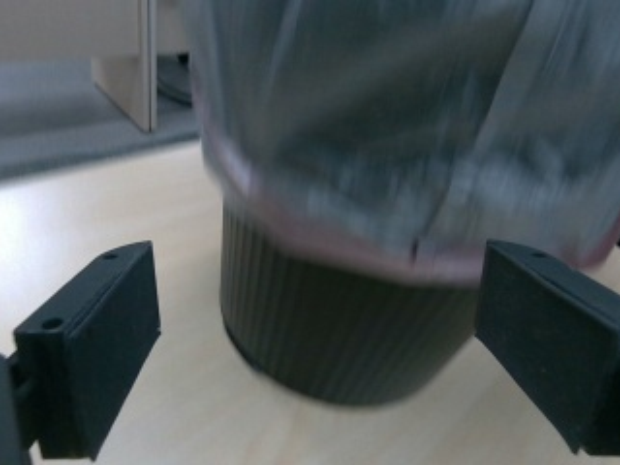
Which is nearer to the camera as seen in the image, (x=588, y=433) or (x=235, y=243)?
(x=588, y=433)

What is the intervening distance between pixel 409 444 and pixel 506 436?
0.253 feet

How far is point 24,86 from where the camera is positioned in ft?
6.025

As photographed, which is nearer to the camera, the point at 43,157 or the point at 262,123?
the point at 262,123

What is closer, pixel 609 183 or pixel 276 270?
pixel 609 183

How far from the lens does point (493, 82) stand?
0.441ft

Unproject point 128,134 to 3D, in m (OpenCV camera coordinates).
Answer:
(-0.760, -0.409, 1.713)

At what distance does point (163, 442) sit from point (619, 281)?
20.08 inches

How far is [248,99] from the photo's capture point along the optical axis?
162 mm

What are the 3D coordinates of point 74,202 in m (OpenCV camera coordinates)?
(-0.226, -0.029, 0.389)

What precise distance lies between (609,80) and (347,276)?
0.124 meters

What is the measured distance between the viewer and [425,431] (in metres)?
0.296

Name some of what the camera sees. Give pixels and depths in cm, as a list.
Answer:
- bin (330,328): 23.7 cm

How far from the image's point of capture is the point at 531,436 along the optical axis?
314 mm

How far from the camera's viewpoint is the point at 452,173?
6.20 inches

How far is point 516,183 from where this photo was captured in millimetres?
159

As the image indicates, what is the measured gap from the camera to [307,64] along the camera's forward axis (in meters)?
0.143

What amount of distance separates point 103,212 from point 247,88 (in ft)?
0.949
